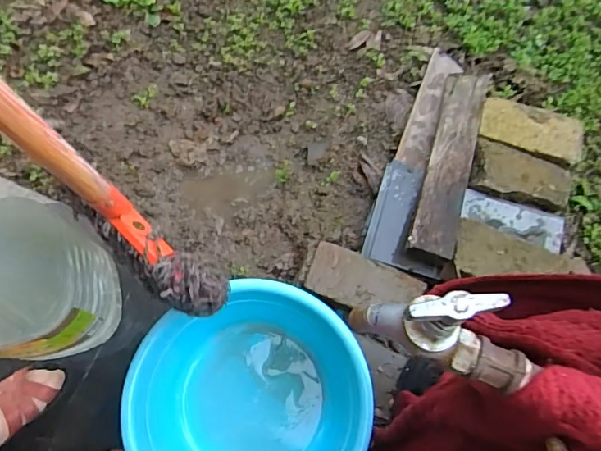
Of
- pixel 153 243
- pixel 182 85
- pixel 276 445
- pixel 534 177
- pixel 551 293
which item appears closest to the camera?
pixel 551 293

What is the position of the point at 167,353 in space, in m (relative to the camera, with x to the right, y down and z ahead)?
(-0.244, 0.236, 0.923)

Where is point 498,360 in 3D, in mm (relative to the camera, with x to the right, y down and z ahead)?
(118, 80, 299)

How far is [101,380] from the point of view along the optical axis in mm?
1059

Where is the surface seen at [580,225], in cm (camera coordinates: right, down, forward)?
(71.2, -0.1, 127.7)

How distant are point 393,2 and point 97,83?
2.762ft

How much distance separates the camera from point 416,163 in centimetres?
119.6

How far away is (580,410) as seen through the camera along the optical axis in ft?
0.961

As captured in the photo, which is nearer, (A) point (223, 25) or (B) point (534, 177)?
(B) point (534, 177)

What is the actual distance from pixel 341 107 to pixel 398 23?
1.036ft

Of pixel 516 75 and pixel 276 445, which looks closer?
pixel 276 445

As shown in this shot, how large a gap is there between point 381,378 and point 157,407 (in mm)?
450

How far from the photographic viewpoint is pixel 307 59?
135.9cm

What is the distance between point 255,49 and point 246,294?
73.9cm

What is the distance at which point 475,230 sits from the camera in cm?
106.9

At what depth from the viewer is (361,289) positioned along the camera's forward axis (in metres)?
1.058

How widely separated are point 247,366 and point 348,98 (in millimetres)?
714

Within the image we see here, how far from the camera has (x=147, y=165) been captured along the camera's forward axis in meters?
1.226

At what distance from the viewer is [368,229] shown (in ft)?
3.699

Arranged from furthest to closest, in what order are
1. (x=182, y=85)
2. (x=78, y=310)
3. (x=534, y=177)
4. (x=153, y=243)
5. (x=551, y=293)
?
1. (x=182, y=85)
2. (x=534, y=177)
3. (x=78, y=310)
4. (x=153, y=243)
5. (x=551, y=293)

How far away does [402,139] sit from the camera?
1.243 metres

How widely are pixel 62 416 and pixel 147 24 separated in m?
1.016

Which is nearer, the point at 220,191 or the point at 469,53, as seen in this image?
the point at 220,191
